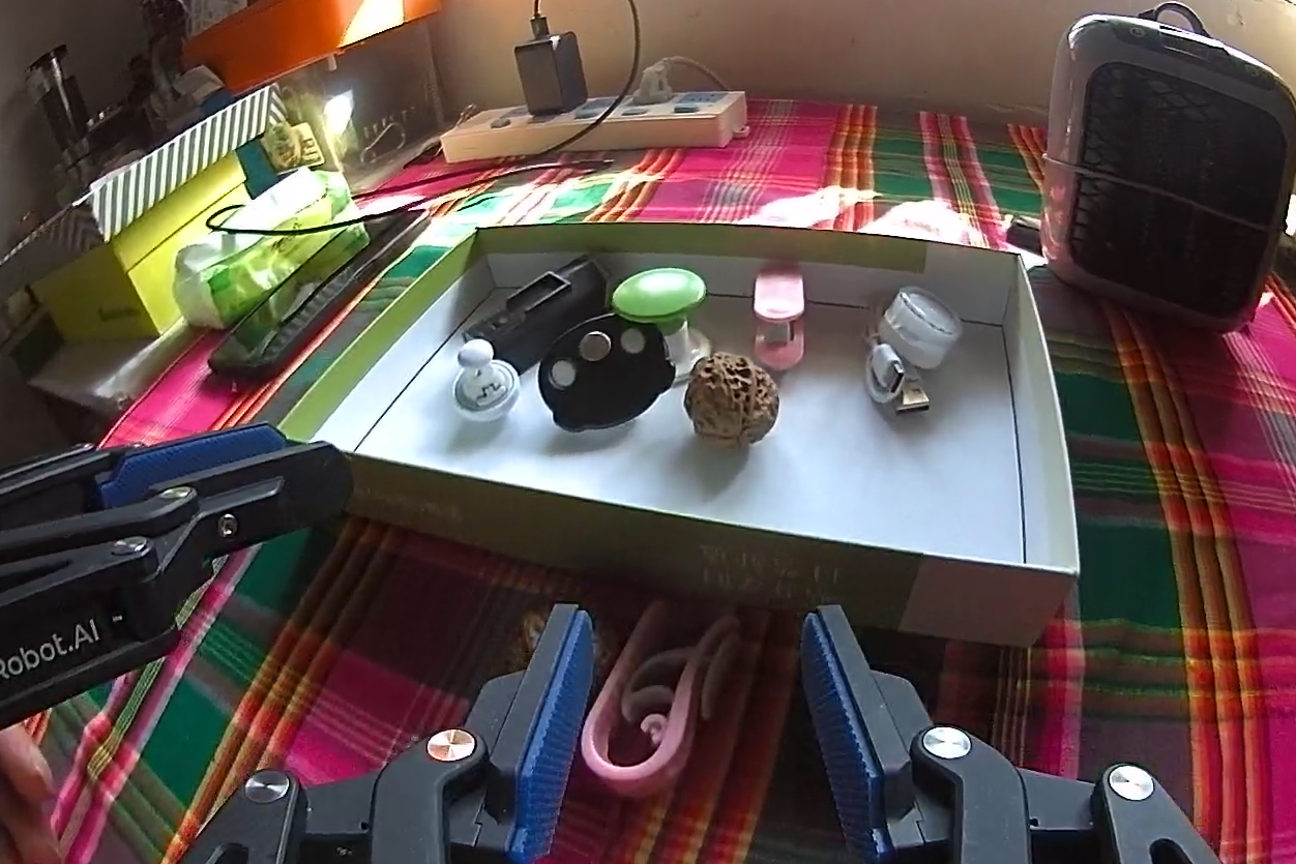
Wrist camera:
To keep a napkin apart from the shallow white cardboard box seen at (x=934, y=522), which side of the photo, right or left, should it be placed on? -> Left.
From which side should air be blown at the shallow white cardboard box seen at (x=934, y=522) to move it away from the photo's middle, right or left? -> Left.
